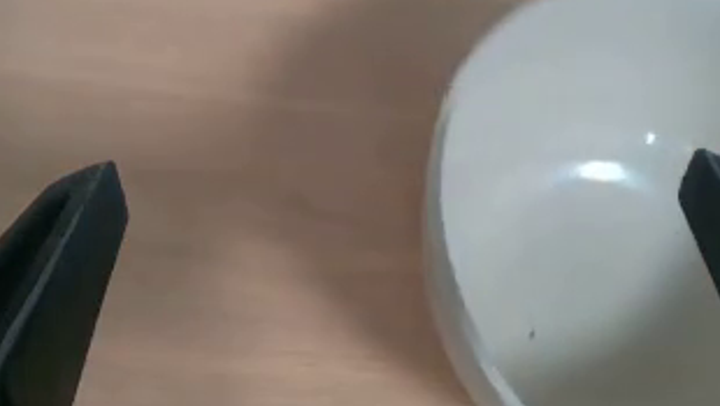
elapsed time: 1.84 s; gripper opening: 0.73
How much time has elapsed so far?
1.84 s
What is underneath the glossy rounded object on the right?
A light brown, wood-like surface
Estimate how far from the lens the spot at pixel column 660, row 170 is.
22.6 cm
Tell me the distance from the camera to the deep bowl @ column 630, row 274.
21.4 cm
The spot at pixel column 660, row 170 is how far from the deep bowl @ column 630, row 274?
3.4 cm
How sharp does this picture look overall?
It looks soft and somewhat blurry, with little fine detail.
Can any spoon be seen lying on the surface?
No, none is visible
